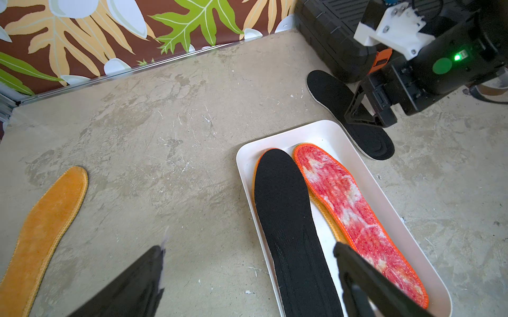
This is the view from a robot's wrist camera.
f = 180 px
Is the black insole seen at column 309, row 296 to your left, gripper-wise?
no
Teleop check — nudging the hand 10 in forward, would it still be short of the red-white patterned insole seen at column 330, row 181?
no
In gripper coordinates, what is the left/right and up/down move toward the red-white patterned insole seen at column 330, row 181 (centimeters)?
12.5 cm right, then 7.4 cm down
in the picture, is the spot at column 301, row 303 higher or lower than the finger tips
lower
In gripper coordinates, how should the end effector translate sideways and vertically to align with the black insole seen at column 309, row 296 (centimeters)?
7.0 cm right, then 15.3 cm down
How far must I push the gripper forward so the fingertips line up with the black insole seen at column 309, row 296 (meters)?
0.058 m
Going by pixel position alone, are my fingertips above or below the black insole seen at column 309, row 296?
above
